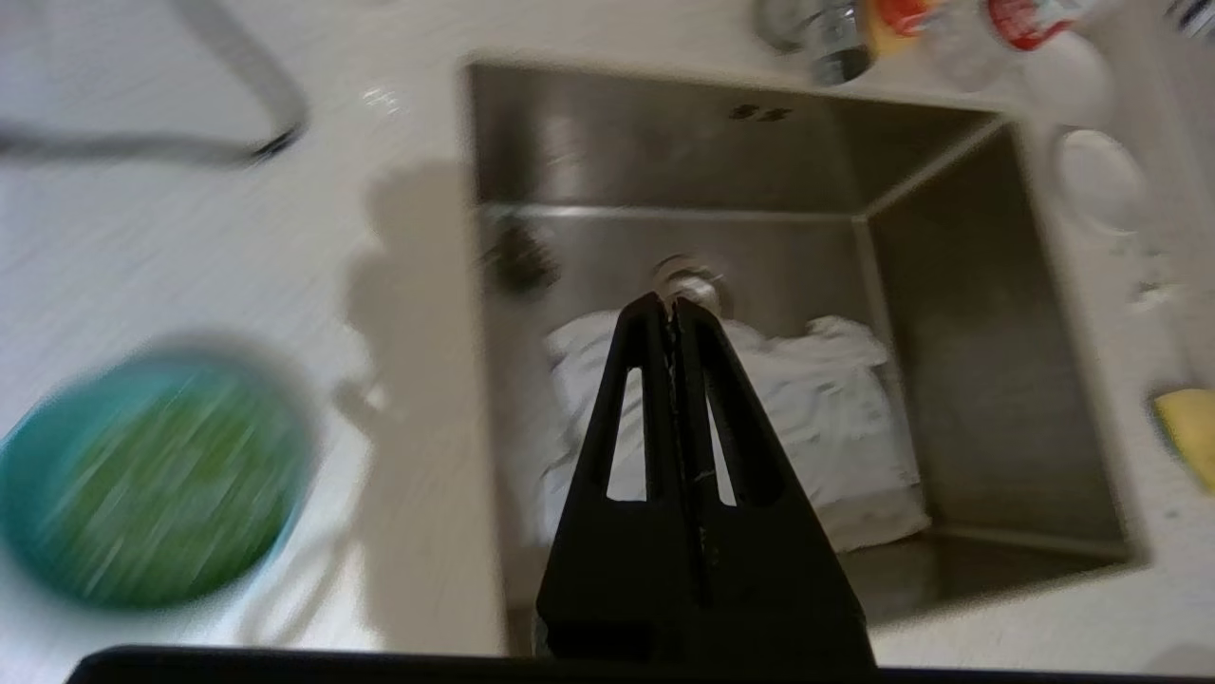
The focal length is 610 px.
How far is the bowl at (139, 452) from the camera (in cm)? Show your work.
True span ~ 12.5 cm
Edges: (105, 371), (200, 596)
Apparent span = sqrt((200 - 105)**2 + (596 - 371)**2) = 244 px
Distance from the camera = focal length * true span / apparent span = 610 * 12.5 / 244 = 31.2 cm
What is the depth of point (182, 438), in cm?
31.2
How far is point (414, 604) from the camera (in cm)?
32.7
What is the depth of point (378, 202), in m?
0.374
